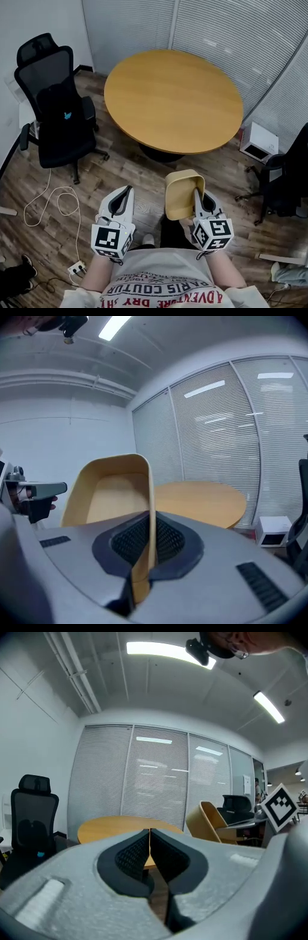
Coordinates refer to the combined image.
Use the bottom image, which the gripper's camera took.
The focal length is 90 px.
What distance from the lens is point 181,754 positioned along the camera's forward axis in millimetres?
1618

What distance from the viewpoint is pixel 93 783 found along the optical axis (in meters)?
1.415

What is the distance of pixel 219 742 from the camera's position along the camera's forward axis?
1736 mm

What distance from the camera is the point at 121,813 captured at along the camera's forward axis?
1418mm

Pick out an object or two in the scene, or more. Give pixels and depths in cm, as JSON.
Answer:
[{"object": "blinds", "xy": [153, 782], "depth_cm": 152.1}]

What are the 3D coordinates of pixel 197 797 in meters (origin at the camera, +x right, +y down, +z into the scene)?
(0.807, 0.218, 1.584)

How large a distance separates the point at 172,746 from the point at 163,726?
0.454 m

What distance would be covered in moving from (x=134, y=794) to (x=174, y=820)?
2.676 feet

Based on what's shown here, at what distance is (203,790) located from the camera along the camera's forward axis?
63.38 inches

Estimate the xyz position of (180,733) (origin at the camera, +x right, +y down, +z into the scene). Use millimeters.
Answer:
(547, -1059, 1659)

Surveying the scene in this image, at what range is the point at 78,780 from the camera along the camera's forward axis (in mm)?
1384

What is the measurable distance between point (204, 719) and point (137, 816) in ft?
8.629

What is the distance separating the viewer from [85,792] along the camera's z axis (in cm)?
138.2

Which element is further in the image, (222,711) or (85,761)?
(222,711)

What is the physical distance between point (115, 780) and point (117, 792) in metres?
0.208

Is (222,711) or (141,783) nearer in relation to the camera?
(141,783)

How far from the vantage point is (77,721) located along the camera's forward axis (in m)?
1.421
